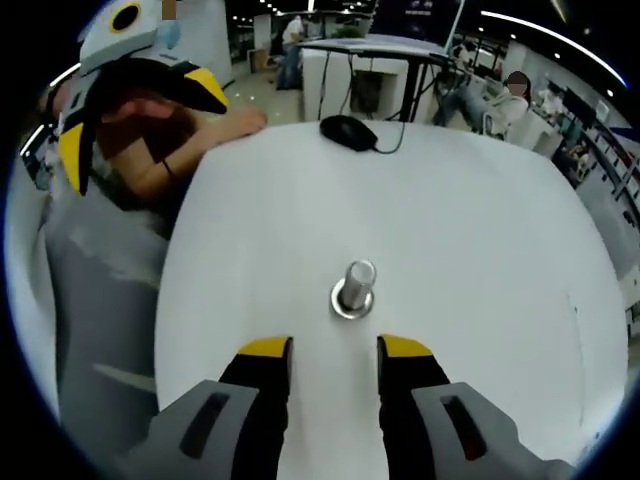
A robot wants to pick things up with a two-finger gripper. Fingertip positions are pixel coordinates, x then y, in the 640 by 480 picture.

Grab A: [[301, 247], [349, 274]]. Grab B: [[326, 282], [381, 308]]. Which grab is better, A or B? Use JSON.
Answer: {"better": "B", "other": "finger_hits_object"}

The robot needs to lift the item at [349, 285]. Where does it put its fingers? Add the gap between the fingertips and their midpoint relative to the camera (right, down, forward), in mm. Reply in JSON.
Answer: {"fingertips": [[331, 280], [382, 295]], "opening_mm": 40, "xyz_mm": [21, 33, 154]}

